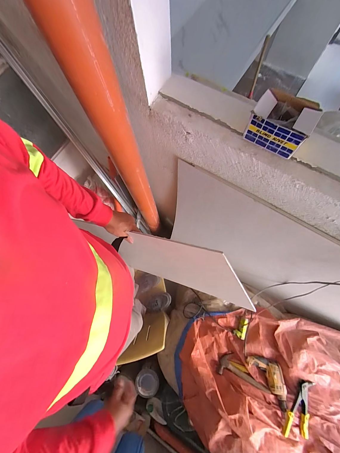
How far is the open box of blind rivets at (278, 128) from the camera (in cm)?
49.5
